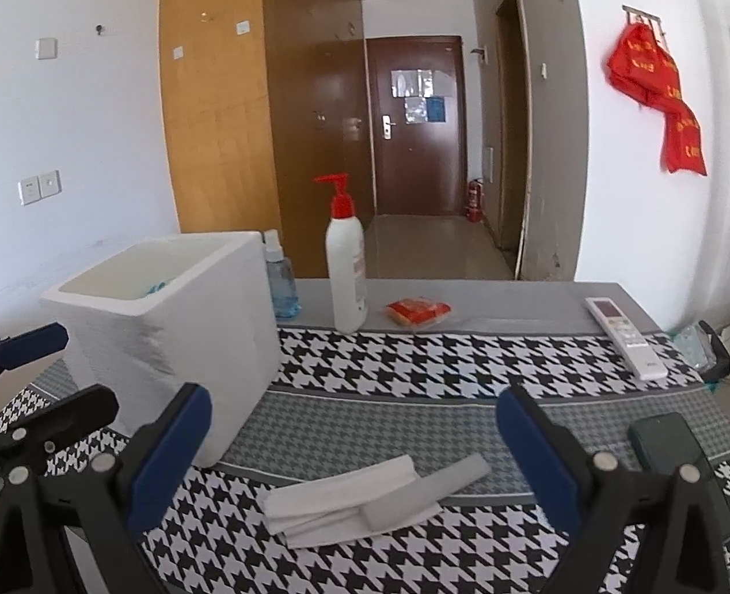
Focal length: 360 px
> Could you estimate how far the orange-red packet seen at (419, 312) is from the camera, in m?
I'd estimate 0.451 m.
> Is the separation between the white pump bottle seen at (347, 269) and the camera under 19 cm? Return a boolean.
False
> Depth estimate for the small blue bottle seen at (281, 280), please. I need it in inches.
It's 18.8 in away.
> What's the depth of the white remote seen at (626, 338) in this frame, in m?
Close to 0.354 m.
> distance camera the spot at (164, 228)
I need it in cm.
The depth is 148.8 cm.
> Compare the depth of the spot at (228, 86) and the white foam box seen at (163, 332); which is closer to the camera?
It's the white foam box seen at (163, 332).
